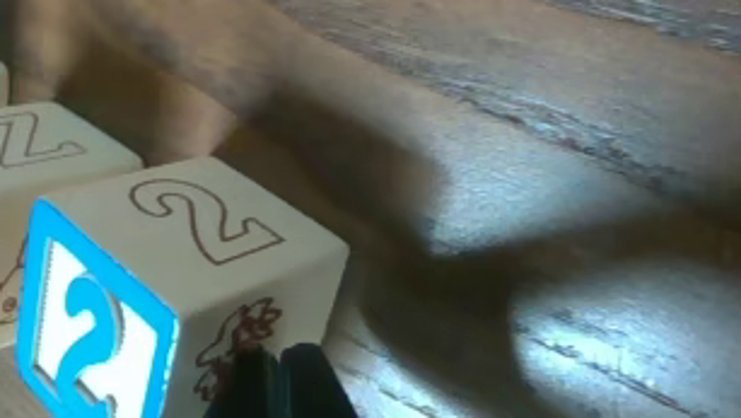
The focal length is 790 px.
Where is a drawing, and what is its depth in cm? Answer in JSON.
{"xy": [244, 329], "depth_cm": 9.2}
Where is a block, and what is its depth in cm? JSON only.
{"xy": [187, 271], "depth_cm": 9.0}
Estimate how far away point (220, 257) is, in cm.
9.4
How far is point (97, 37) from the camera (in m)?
0.136
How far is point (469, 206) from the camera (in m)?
0.091
